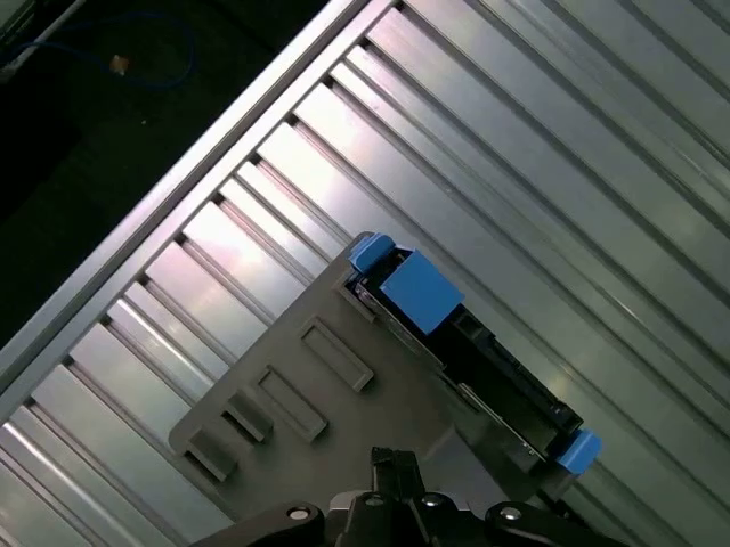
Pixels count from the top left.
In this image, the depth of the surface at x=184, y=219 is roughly 325 millimeters.
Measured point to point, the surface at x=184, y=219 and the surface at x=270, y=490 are 202 millimeters apart.
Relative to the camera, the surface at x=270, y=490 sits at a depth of 313 millimeters.
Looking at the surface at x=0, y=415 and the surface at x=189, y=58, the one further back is the surface at x=189, y=58.
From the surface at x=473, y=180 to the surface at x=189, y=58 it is 1093 millimeters.
